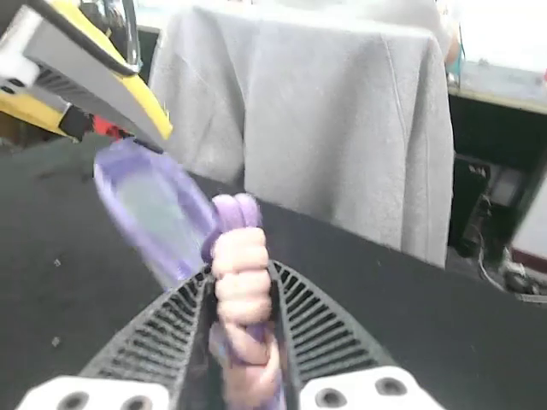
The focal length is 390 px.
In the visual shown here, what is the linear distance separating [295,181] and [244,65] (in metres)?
0.192

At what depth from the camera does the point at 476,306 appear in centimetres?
39.0

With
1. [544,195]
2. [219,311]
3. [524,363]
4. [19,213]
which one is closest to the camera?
[219,311]

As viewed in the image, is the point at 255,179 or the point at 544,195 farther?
the point at 544,195

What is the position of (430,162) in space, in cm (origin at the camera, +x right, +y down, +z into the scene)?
(20.9, -4.9, 50.3)

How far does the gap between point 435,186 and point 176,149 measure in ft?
1.374

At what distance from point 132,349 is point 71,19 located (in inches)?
4.92

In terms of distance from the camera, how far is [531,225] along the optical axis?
1.629 m

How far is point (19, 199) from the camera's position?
509 mm

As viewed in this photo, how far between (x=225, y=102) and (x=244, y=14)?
0.133 meters

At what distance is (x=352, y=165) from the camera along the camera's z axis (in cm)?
54.8

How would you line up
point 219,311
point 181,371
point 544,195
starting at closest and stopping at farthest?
point 181,371 < point 219,311 < point 544,195

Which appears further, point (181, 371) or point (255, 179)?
point (255, 179)

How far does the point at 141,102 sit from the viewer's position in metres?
0.184

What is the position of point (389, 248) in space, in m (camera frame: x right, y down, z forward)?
(0.142, 0.057, 0.459)

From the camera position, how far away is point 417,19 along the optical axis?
20.94 inches

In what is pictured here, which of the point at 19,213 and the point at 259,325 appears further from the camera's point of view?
the point at 19,213

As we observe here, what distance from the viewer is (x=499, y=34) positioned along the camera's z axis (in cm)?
165.4

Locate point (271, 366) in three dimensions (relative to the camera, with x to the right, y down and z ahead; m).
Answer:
(0.001, 0.054, 0.125)

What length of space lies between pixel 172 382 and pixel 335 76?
494mm

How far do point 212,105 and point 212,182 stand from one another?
5.55 inches

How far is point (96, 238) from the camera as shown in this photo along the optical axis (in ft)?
1.468

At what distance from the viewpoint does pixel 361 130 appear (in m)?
0.525
